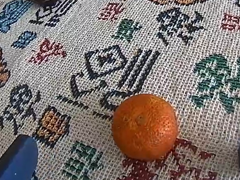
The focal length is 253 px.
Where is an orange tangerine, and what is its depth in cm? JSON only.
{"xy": [144, 126], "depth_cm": 10.7}
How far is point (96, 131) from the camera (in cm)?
13.4
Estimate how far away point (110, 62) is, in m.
0.165
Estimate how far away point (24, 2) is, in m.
0.241
